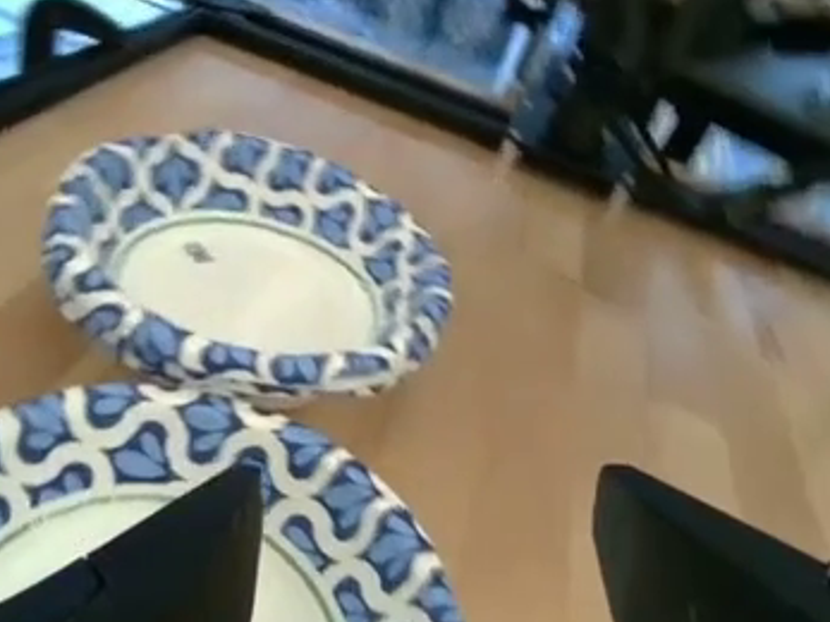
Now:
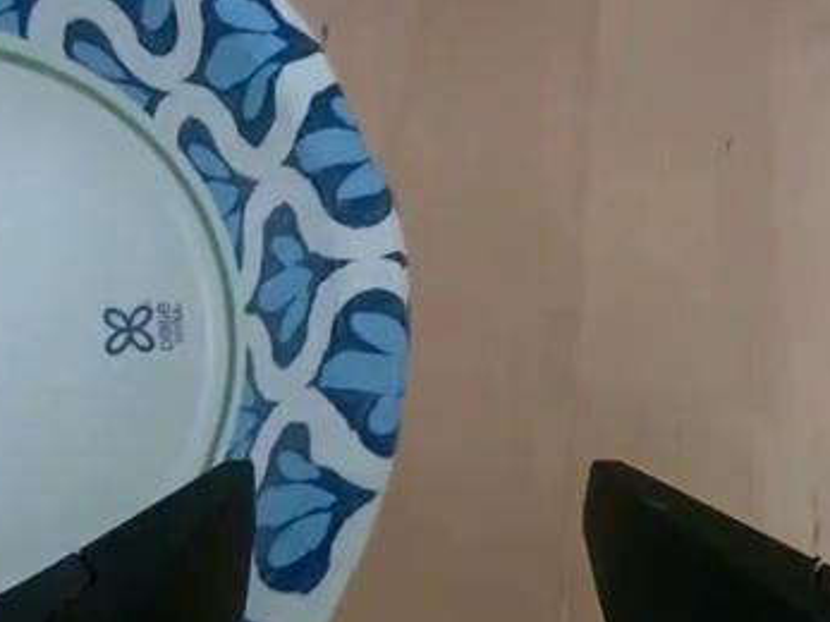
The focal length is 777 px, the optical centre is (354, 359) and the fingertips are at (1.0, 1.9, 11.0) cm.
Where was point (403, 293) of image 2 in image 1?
out of view
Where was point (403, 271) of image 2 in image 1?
out of view
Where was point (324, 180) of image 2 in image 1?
[434, 612]
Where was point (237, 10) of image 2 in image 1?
[397, 524]
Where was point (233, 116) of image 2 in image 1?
[379, 577]
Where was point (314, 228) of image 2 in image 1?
out of view
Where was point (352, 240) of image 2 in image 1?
out of view
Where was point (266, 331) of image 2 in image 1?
out of view
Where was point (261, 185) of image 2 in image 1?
[387, 617]
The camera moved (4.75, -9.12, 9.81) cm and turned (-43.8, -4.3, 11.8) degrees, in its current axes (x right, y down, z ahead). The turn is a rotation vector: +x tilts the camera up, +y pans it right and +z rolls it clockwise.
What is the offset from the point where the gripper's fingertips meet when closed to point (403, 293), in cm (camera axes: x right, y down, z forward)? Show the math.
Same point in image 1: out of view, so can't triangulate
Estimated depth ≈ 14.0 cm
Right of the camera = (x - centre x) · depth / focal length = (403 - 354) · 14.0 / 777 = 0.9 cm
Down from the camera = (y - centre y) · depth / focal length = (293 - 359) · 14.0 / 777 = -1.2 cm
Offset = (right, down, depth) - fingertips = (0.9, -1.2, 14.0) - (1.0, 1.9, 11.0) = (-0.1, -3.1, 3.0) cm
Would closing now pinch that exact spot? no
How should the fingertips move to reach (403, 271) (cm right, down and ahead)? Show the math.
Same point in image 1: out of view, so can't triangulate
Estimated depth ≈ 14.1 cm
Right of the camera = (x - centre x) · depth / focal length = (403 - 354) · 14.1 / 777 = 0.9 cm
Down from the camera = (y - centre y) · depth / focal length = (271 - 359) · 14.1 / 777 = -1.6 cm
Offset = (right, down, depth) - fingertips = (0.9, -1.6, 14.1) - (1.0, 1.9, 11.0) = (-0.1, -3.5, 3.1) cm
Would closing now pinch that exact spot? no
